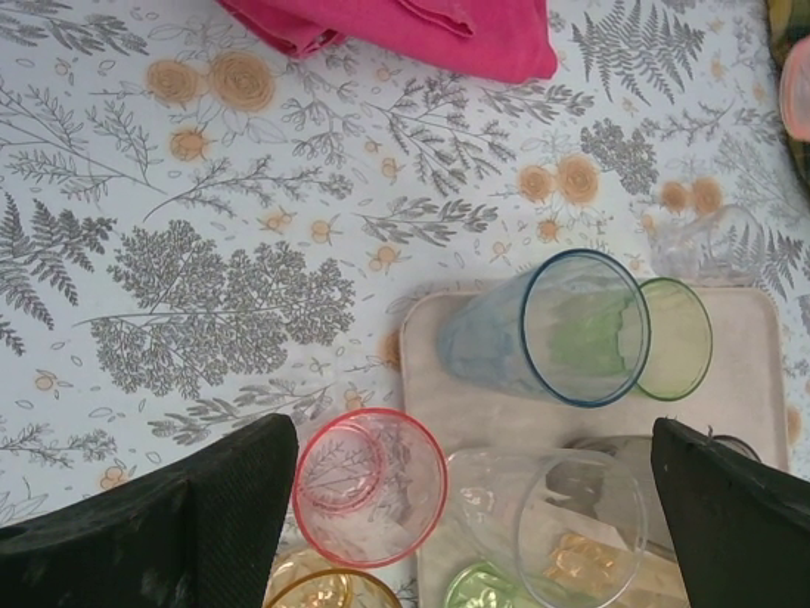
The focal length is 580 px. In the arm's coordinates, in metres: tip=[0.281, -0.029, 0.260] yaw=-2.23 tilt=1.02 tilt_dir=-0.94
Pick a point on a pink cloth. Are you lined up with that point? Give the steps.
Pink cloth: at (480, 37)
Going straight down, the gripper lands at: (343, 417)
Error right in the image ≈ 0.103 m
Error up in the image ≈ 0.271 m
Image right, in the arm's axes = (cos(yaw), sin(yaw)) = (cos(-2.23), sin(-2.23)) = (-0.612, -0.790)
Image up, in the arm's axes = (-sin(yaw), cos(yaw)) = (0.790, -0.612)
Move = error right × image right + error up × image up = 0.103 × (-0.612, -0.790) + 0.271 × (0.790, -0.612) = (0.151, -0.247) m
New position = tip + move = (0.281, -0.029) + (0.151, -0.247) = (0.432, -0.276) m
Distance to move = √(0.151² + (-0.247)²) = 0.289 m
Lined up (within 0.02 m)? 0.289 ≥ 0.02, so no
